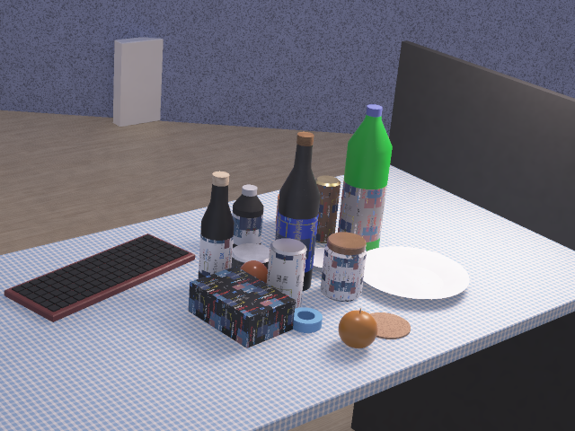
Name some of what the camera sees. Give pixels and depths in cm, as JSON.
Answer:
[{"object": "bottle", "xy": [247, 217], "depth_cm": 208.5}, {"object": "box", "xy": [241, 306], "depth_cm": 178.9}]

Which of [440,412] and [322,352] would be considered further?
[440,412]

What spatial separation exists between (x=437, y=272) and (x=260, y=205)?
14.78 inches

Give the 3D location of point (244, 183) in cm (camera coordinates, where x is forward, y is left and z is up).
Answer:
(459.4, 18.6, 13.9)

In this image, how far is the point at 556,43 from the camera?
16.995 feet

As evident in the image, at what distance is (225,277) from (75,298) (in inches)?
10.48

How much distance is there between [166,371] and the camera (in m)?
1.696

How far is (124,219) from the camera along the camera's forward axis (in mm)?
4145

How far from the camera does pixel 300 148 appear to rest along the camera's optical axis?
189.2 cm

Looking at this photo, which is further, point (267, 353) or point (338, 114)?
point (338, 114)

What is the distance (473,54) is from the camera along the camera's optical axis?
5.185 meters

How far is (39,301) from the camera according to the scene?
6.017 ft

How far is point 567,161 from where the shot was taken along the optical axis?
2.233 m

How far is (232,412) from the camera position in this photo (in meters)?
1.606

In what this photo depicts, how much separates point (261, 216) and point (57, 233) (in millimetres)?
2049

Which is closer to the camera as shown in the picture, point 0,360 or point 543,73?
point 0,360

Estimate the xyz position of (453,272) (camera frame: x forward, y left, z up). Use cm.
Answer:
(208.6, -32.8, -11.3)

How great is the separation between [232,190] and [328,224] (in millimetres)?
2362
